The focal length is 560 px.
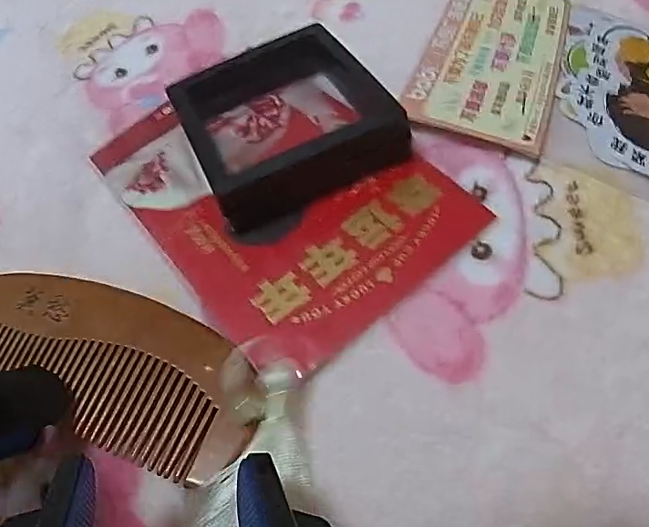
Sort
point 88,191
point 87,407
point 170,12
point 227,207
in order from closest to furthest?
1. point 87,407
2. point 227,207
3. point 88,191
4. point 170,12

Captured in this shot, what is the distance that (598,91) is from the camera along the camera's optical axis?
0.647 ft

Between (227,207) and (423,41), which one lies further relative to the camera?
(423,41)

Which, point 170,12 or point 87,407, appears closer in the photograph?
point 87,407

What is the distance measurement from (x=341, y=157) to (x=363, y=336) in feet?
0.19

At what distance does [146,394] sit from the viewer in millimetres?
146

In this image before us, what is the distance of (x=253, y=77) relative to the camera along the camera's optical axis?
0.700 feet

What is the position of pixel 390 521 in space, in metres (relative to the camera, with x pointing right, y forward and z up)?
(0.020, 0.133, -0.064)

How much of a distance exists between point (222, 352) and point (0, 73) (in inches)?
8.76

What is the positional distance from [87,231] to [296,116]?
0.296 feet

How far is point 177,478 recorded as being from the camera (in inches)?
5.67

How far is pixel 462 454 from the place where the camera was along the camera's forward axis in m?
0.14

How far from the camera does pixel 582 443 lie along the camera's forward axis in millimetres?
136

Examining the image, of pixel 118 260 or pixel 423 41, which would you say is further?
pixel 423 41

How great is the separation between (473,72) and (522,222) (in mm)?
69

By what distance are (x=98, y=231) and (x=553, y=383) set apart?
0.530 ft

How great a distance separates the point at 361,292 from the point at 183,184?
0.262 ft

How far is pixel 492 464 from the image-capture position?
137mm

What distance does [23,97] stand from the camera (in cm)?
24.5

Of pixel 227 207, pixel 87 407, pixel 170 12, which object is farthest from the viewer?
pixel 170 12

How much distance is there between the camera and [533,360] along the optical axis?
150mm

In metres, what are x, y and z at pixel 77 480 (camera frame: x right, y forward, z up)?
(-0.048, 0.098, -0.043)

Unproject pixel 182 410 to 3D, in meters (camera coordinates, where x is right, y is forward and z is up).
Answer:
(-0.038, 0.146, -0.040)
